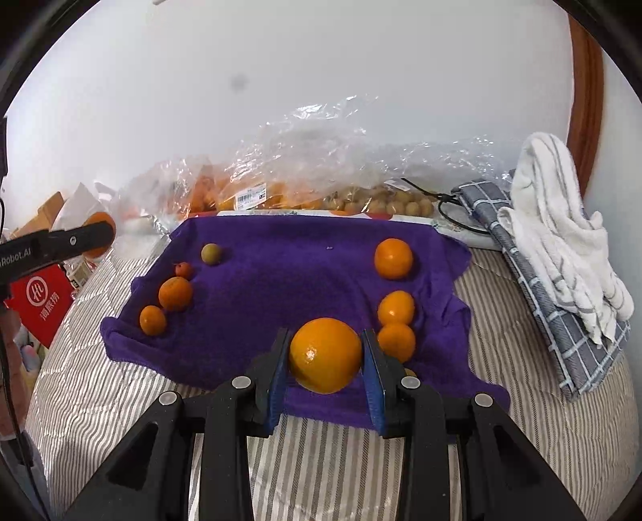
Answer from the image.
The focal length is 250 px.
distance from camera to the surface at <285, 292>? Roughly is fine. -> roughly 25cm
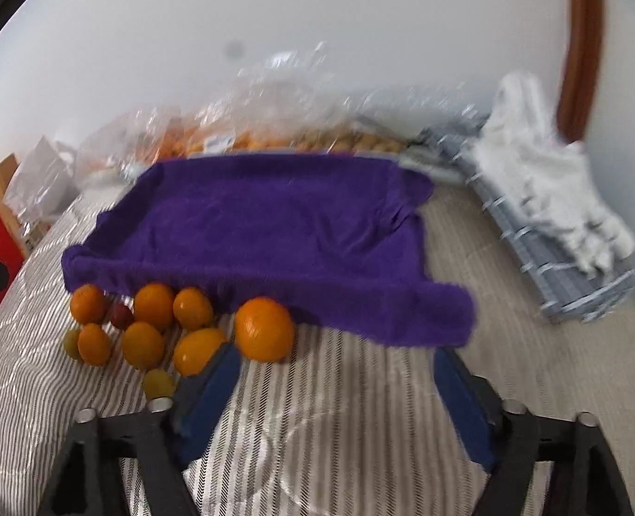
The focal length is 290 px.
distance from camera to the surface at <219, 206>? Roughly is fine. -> roughly 32cm
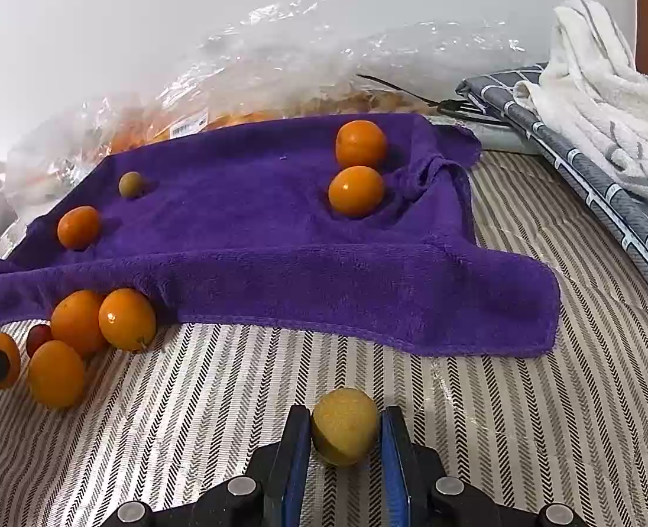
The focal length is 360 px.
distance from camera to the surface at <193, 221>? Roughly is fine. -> roughly 26cm
